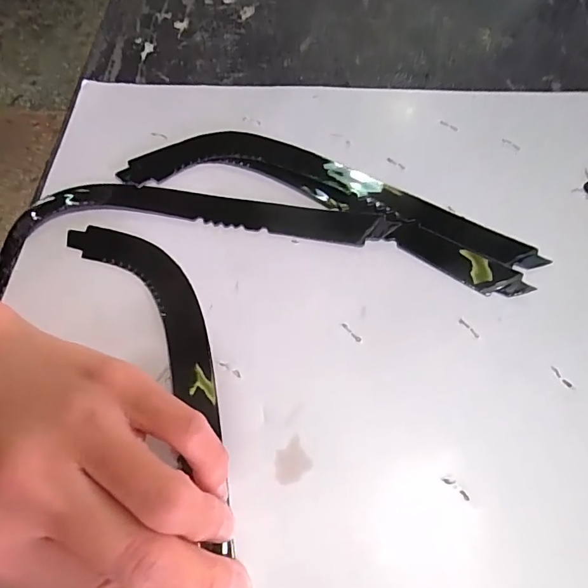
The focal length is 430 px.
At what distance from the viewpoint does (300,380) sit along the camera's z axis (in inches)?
7.59

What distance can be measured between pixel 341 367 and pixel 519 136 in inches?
6.77

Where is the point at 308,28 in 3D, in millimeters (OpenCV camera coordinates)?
(10, -179, 290)

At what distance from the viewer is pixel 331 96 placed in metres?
0.268

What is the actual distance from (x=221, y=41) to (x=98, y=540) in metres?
0.296

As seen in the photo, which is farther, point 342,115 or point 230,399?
point 342,115

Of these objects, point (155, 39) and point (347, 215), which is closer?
point (347, 215)

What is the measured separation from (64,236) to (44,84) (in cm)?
158.1

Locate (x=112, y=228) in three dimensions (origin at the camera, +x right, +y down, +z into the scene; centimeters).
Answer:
(-9.6, -3.5, 22.8)

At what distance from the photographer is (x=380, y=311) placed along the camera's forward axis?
0.206 m

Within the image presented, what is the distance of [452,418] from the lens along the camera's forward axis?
0.185 metres

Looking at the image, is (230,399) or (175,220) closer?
(230,399)

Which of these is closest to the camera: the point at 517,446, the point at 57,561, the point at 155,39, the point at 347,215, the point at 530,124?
the point at 57,561

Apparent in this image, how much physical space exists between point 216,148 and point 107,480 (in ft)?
0.608

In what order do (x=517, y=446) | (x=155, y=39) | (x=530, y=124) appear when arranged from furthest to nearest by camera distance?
(x=155, y=39) → (x=530, y=124) → (x=517, y=446)

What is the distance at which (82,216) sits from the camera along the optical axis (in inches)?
9.04

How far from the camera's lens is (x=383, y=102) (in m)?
0.261

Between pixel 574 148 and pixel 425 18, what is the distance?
137 mm

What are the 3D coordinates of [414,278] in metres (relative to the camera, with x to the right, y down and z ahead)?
(0.059, -0.008, 0.210)

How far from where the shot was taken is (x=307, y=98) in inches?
10.53

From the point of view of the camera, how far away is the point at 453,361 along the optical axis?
194 mm

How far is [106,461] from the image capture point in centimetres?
12.9

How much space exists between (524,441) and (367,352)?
0.075m
